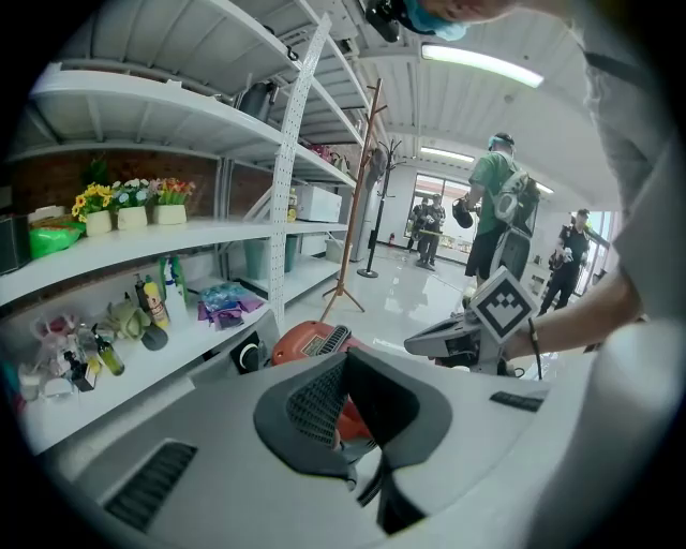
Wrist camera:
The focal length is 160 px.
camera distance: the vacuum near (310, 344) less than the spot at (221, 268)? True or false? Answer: True.
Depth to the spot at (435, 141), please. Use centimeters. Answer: The camera is 274.8 centimeters from the spot at (435, 141).
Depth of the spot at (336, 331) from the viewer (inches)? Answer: Around 13.0 inches.
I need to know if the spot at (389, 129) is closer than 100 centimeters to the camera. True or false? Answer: False.
